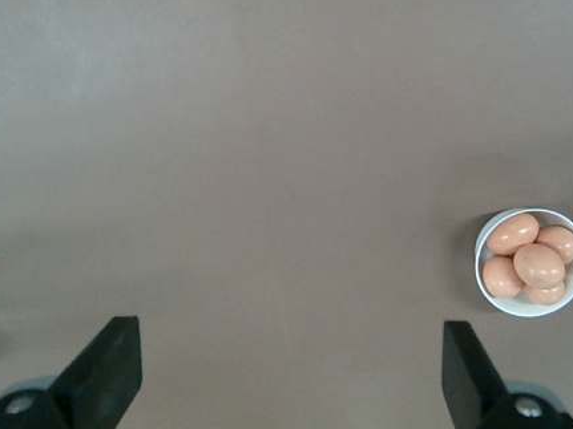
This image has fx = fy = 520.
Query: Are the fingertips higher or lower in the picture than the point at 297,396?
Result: higher
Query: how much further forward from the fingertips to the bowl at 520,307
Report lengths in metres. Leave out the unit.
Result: 0.36
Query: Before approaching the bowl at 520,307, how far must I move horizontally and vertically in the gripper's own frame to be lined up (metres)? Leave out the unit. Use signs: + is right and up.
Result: [0.21, -0.16]
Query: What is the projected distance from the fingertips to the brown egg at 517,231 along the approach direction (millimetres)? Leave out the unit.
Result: 361
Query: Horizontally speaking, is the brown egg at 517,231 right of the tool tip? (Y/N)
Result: Y
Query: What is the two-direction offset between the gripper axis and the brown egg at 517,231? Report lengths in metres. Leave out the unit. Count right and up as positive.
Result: [0.21, -0.07]
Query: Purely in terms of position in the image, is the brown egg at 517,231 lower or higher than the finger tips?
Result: higher
